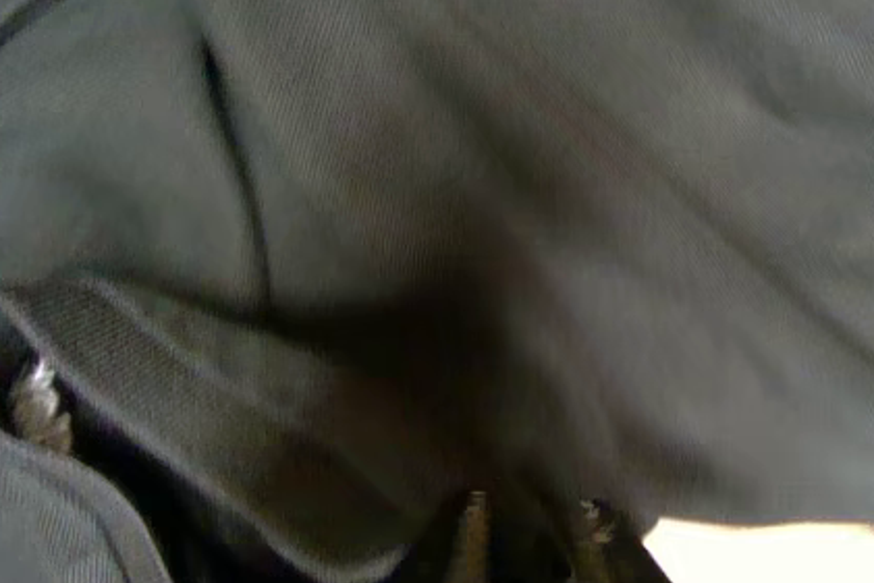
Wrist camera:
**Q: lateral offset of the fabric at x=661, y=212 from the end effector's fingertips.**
For the fabric at x=661, y=212: 0.028 m to the right.

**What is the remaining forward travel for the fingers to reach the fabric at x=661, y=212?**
Around 0.072 m to go.

